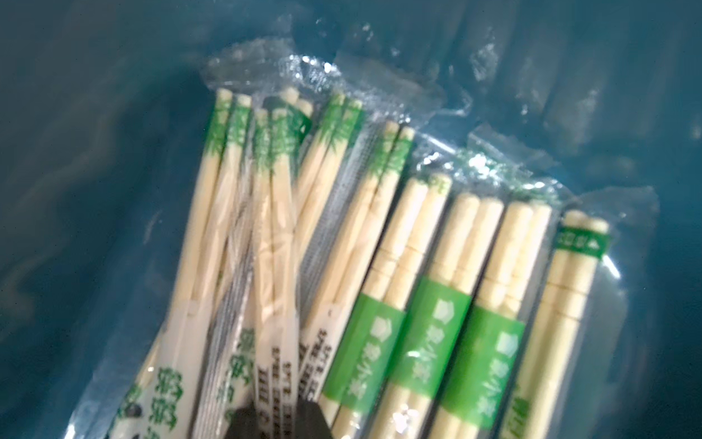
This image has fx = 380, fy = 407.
Taking depth into account, the spot at pixel <367, 115> and the spot at pixel <639, 171> are 6.0 centimeters apart.
The camera is separated from the spot at pixel <486, 418> by 10.5 centimeters.
Straight-line distance, the spot at pixel <284, 151> to the spot at pixel <238, 433>: 5.9 centimeters.
The distance between the camera and the spot at pixel <639, 171> comes out to 9.6 centimeters.
A straight line from the spot at pixel <486, 418> to the spot at pixel <370, 401> would be 2.9 centimeters long.
